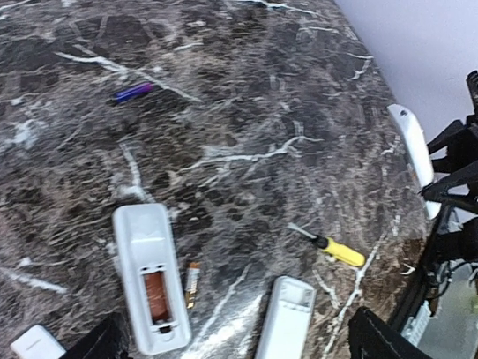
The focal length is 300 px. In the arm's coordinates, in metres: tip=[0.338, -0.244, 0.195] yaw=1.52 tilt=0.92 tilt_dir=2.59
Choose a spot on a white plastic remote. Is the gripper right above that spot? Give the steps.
White plastic remote: at (290, 308)
Where the gripper would land: (132, 296)
Gap right in the picture: about 0.170 m
Gap up in the picture: about -0.018 m
Picture right, in the arm's axes = (cos(yaw), sin(yaw)) = (cos(1.52), sin(1.52)) = (0.051, 0.999)
Picture up, in the arm's axes = (-sin(yaw), cos(yaw)) = (-0.999, 0.051)
Move = gap right * picture right + gap up * picture up = 0.170 * (0.051, 0.999) + (-0.018) * (-0.999, 0.051) = (0.027, 0.169) m
New position = tip + move = (0.338, -0.244) + (0.027, 0.169) = (0.365, -0.075) m
Distance to move = sqrt(0.027^2 + 0.169^2) = 0.171 m
Lined up (within 0.02 m)? 0.171 >= 0.02, so no
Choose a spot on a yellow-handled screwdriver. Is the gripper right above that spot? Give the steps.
Yellow-handled screwdriver: at (339, 251)
Where the gripper would land: (132, 296)
Gap right in the picture: about 0.260 m
Gap up in the picture: about 0.045 m
Picture right, in the arm's axes = (cos(yaw), sin(yaw)) = (cos(1.52), sin(1.52)) = (0.051, 0.999)
Picture up, in the arm's axes = (-sin(yaw), cos(yaw)) = (-0.999, 0.051)
Move = gap right * picture right + gap up * picture up = 0.260 * (0.051, 0.999) + 0.045 * (-0.999, 0.051) = (-0.032, 0.262) m
New position = tip + move = (0.338, -0.244) + (-0.032, 0.262) = (0.306, 0.018) m
Distance to move = sqrt((-0.032)^2 + 0.262^2) = 0.264 m
Lined up (within 0.02 m)? 0.264 >= 0.02, so no
